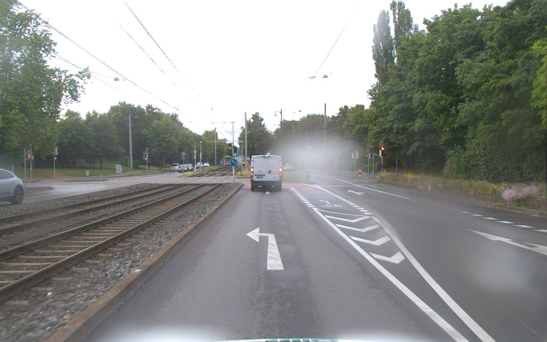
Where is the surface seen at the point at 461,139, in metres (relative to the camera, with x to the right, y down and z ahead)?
(13.33, -1.97, 33.39)

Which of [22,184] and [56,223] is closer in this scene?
[56,223]

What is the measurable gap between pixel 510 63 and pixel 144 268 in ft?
76.0

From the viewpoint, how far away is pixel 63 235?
441 inches

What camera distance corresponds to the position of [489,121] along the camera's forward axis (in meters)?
26.8

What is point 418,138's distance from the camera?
36293mm

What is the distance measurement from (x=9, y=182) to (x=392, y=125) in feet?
91.2

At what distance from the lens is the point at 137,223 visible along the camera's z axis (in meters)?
14.7

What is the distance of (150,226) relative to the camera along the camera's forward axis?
1347 centimetres

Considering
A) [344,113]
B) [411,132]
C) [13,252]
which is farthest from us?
[344,113]

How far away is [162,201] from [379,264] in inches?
676

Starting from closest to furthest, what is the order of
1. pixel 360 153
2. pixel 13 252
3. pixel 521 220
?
pixel 13 252 < pixel 521 220 < pixel 360 153

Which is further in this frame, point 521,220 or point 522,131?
point 522,131

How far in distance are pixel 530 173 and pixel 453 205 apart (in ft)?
28.4

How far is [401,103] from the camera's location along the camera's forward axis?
3760cm

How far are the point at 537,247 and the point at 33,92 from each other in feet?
128

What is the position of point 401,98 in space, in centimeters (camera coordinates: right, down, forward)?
(1033, -557, 3855)

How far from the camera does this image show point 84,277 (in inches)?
261

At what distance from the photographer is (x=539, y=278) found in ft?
21.6

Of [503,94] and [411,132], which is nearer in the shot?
[503,94]

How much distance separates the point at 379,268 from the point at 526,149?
21815 millimetres

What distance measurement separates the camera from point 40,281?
6821 mm

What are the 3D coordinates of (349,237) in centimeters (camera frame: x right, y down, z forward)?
(159, 148, 1025)
